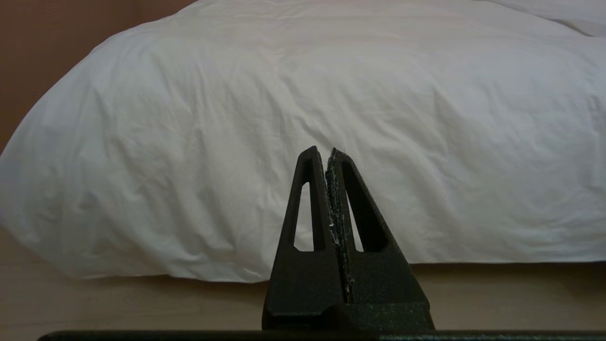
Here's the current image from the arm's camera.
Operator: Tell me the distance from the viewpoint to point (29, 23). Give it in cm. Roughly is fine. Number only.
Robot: 134
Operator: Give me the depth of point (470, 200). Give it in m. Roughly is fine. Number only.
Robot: 0.60
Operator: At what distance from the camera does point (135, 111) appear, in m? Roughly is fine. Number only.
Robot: 0.56
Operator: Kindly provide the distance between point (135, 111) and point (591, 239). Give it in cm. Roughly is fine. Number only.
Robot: 98
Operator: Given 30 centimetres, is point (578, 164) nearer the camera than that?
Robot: nope
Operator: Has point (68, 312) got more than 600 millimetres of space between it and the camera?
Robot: yep
